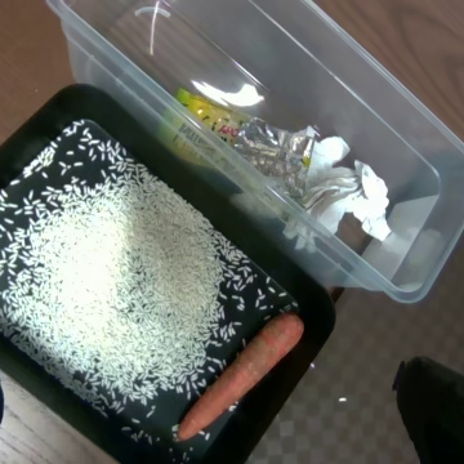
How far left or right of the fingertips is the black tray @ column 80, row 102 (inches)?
left by 3.5 in
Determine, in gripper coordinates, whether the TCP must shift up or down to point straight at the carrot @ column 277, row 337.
down
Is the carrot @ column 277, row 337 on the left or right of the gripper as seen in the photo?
right
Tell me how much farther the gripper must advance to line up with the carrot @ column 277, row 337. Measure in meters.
roughly 0.184 m
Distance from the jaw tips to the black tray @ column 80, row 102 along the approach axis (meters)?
roughly 0.261 m
